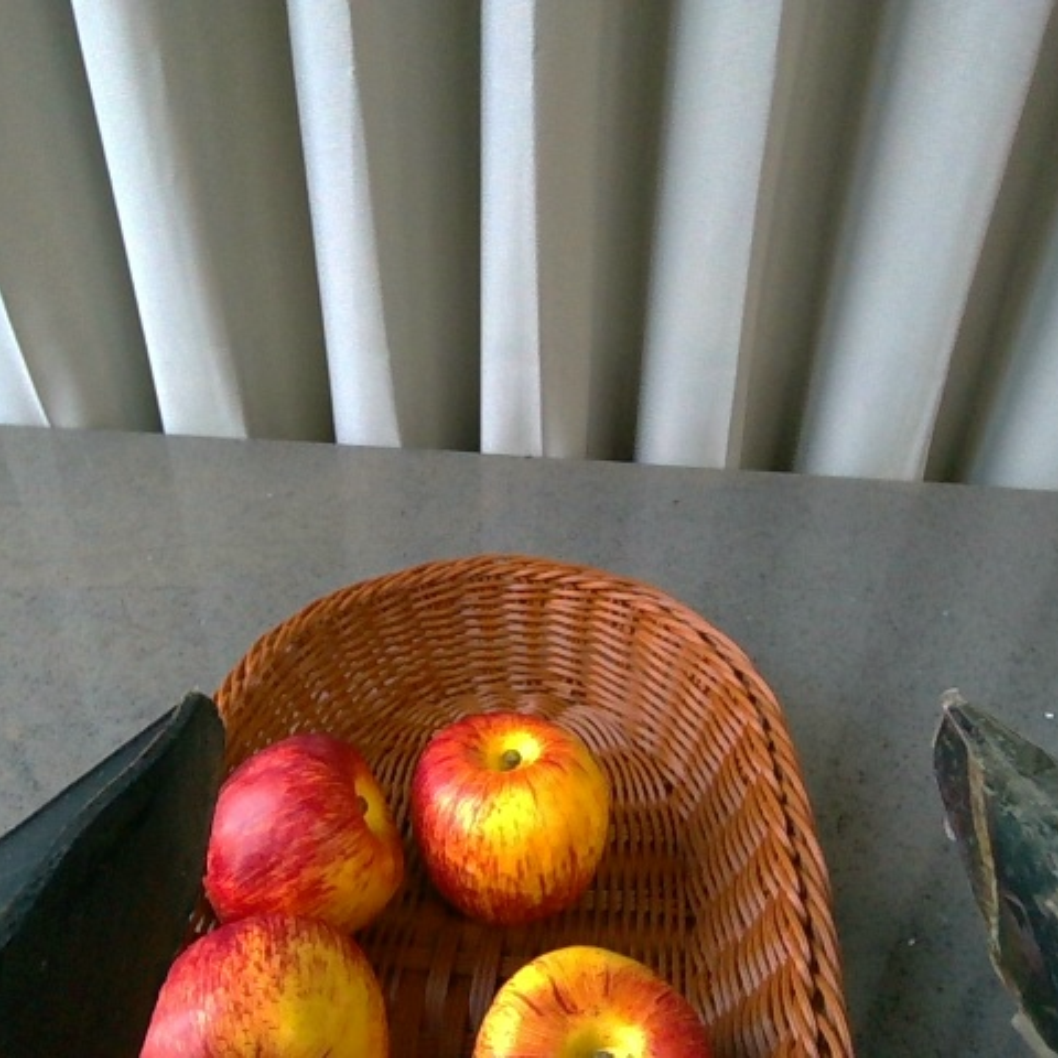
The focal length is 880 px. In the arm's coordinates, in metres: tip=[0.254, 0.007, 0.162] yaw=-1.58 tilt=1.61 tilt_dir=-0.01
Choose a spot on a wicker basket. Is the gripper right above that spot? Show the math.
Wicker basket: at (708, 891)
Spot straight below the gripper: below the image
Offset right in the image ~ 0.076 m
Offset up in the image ~ 0.146 m
Image right, in the arm's axes = (cos(yaw), sin(yaw)) = (cos(-1.58), sin(-1.58)) = (-0.009, -1.000)
Image up, in the arm's axes = (-sin(yaw), cos(yaw)) = (1.000, -0.009)
Move = offset right * image right + offset up * image up = 0.076 * (-0.009, -1.000) + 0.146 * (1.000, -0.009) = (0.145, -0.077) m
New position = tip + move = (0.254, 0.007) + (0.145, -0.077) = (0.399, -0.070) m
Distance to move = sqrt(0.145**2 + (-0.077)**2) = 0.164 m
Lined up (within 0.02 m)? 0.164 >= 0.02, so no
